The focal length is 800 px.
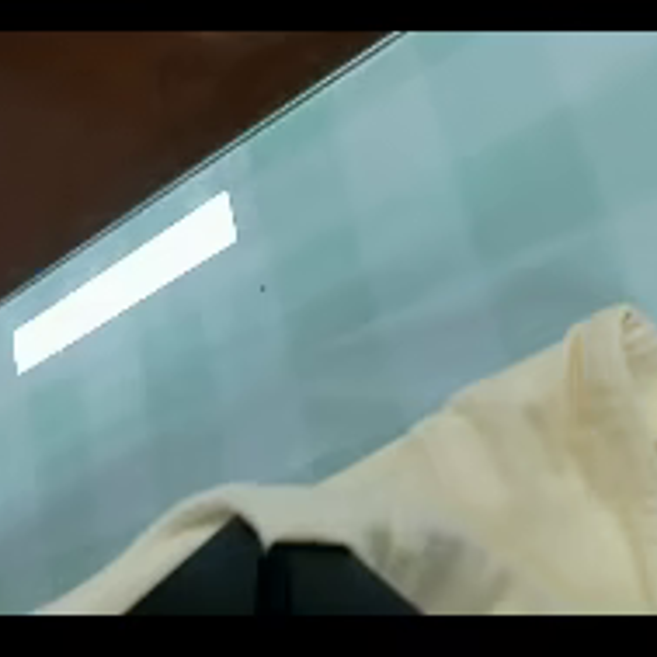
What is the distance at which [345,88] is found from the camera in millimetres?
321

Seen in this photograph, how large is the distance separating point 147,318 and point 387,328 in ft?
0.418

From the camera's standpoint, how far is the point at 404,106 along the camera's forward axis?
0.304 meters

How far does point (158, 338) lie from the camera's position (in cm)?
35.8

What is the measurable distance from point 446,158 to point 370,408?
93mm

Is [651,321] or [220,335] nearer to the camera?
[651,321]

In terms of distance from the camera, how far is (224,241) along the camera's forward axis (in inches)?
13.55

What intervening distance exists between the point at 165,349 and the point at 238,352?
0.043 metres

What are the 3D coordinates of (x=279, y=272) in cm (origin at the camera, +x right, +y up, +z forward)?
(-2.0, 2.3, 32.4)

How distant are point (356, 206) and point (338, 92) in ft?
0.163

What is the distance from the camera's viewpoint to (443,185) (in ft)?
0.948

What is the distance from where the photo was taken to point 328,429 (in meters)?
0.297

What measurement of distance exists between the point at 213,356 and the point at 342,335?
6.5 centimetres

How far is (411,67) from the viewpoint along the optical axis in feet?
1.000

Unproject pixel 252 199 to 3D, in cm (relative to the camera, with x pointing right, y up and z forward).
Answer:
(-3.3, 5.5, 34.0)

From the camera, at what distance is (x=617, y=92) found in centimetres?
26.1

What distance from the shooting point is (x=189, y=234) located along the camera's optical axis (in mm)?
357

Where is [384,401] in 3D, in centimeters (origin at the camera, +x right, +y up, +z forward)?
(2.0, -2.6, 28.6)

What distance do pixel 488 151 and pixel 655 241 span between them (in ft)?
0.214
